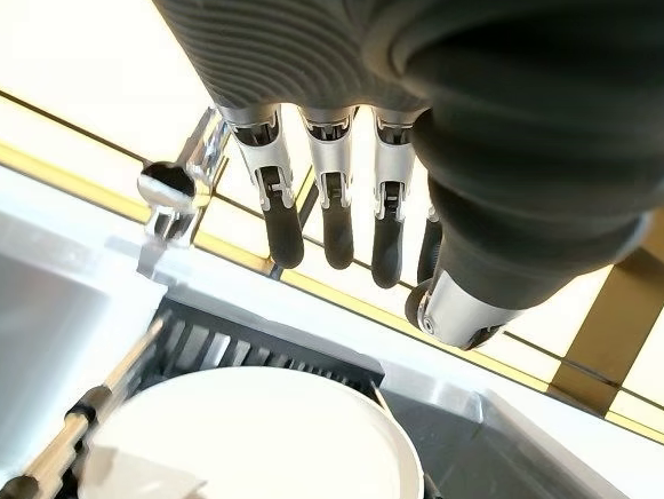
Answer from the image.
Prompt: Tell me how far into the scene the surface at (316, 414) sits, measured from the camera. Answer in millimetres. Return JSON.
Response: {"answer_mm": 260}

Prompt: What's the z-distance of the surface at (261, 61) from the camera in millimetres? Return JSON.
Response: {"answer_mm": 78}

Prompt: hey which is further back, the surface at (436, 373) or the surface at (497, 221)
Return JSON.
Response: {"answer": "surface at (436, 373)"}

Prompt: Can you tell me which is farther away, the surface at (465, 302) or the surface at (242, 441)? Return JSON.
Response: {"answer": "surface at (242, 441)"}

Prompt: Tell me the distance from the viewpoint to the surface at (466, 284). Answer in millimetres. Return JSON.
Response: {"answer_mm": 79}

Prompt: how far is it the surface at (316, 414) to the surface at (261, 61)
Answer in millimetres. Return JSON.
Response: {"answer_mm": 243}

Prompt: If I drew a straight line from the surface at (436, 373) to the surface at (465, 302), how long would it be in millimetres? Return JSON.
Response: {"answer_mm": 353}

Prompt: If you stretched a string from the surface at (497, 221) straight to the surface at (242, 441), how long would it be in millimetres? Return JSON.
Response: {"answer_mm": 237}

